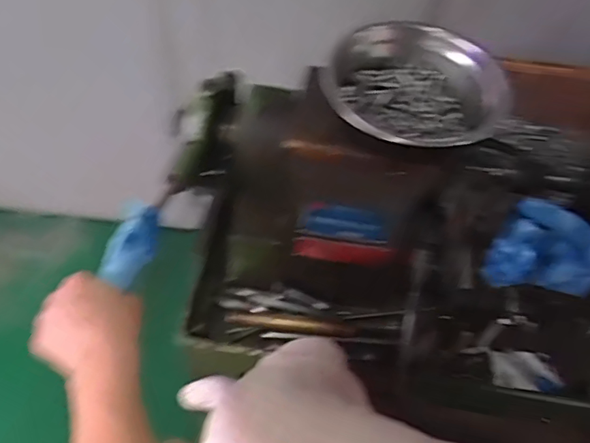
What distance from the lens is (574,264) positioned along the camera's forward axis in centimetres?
51.0

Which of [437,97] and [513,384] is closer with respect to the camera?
[437,97]

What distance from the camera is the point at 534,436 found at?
84.2cm

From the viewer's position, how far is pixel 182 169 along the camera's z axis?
54.6 centimetres

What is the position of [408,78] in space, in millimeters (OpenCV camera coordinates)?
(118, -149, 544)

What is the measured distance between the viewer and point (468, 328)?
71.8cm

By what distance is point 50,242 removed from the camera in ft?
4.84

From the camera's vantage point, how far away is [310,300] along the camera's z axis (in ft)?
2.33

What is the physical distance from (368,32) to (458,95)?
114 millimetres

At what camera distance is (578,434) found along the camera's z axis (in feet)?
2.69

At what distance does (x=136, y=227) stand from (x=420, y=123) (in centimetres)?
29.2

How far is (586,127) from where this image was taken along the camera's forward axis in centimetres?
83.5

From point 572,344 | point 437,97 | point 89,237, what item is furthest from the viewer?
point 89,237

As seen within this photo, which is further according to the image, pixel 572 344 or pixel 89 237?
pixel 89 237

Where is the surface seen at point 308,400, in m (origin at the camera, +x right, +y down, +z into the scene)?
(0.012, 0.147, 0.432)

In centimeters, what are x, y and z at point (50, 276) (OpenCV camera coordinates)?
(-67.9, 15.2, 145.8)

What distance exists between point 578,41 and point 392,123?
0.51 m

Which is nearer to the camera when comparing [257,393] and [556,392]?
[257,393]

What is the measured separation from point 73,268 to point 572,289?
1.30 m

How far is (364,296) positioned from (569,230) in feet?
0.90

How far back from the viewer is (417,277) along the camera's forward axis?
2.080ft

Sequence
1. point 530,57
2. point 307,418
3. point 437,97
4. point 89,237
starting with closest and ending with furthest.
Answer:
point 307,418 < point 437,97 < point 530,57 < point 89,237

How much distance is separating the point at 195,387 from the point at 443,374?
0.32 meters
